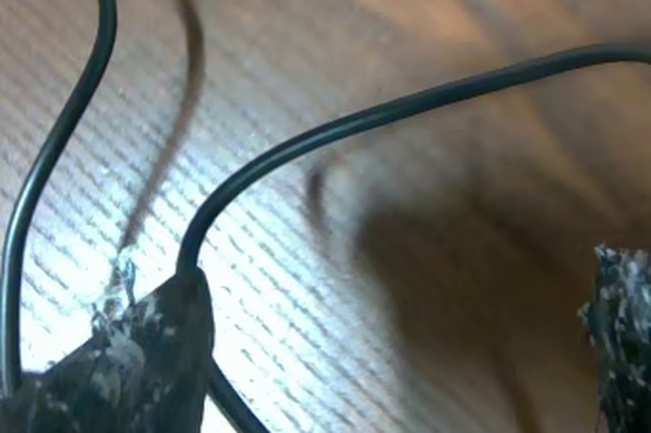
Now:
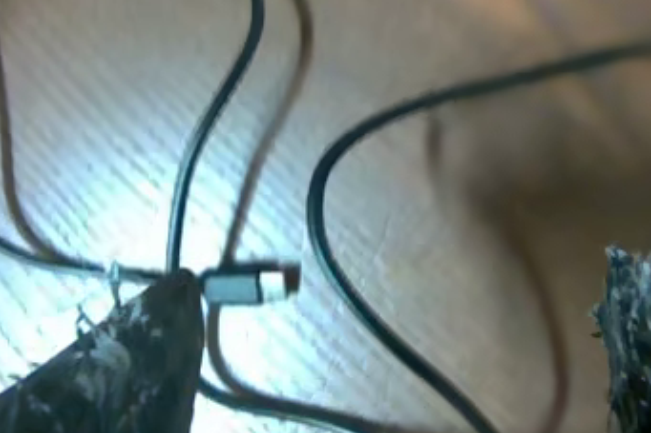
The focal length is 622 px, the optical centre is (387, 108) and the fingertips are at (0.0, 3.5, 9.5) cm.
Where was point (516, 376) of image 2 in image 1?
out of view
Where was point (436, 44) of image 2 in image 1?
[354, 65]
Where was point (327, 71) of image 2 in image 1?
[219, 105]
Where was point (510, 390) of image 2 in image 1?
out of view
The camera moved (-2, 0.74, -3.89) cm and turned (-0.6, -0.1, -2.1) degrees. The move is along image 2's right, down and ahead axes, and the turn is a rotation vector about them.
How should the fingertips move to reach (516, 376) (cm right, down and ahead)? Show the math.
Match in image 1: out of view, so can't triangulate
Depth by eye ≈ 16.3 cm
Right of the camera = (x - centre x) * depth / focal length = (516 - 387) * 16.3 / 622 = 3.4 cm
Down from the camera = (y - centre y) * depth / focal length = (376 - 108) * 16.3 / 622 = 7.0 cm
From the fingertips = (right, down, depth) - fingertips = (3.4, 7.0, 16.3) - (0.0, 3.5, 9.5) = (3.4, 3.5, 6.8) cm
Between the fingers? no
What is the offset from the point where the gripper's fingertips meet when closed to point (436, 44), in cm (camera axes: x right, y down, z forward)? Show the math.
Match in image 1: (354, 65)
Lens distortion: small
Without the rotation = (354, 65) rotated by (0.6, 0.1, 2.1) degrees = (357, 57)
Disparity in x = 357 - 436 = -79 px
Pixels from centre = 357 - 387 = -30 px
Depth = (focal length * move right - pixels from centre * move ahead) / disparity = (622 * (-2) - (-30) * (-3.89)) / (-79) = (-1244 - 116.7) / (-79) = -1360.7 / (-79) = 17.2 cm
Right of the camera = (x - centre x) * depth / focal length = (436 - 387) * 17.2 / 622 = 1.4 cm
Down from the camera = (y - centre y) * depth / focal length = (44 - 108) * 17.2 / 622 = -1.8 cm
From the fingertips = (right, down, depth) - fingertips = (1.4, -1.8, 17.2) - (0.0, 3.5, 9.5) = (1.4, -5.3, 7.7) cm
Between the fingers? no
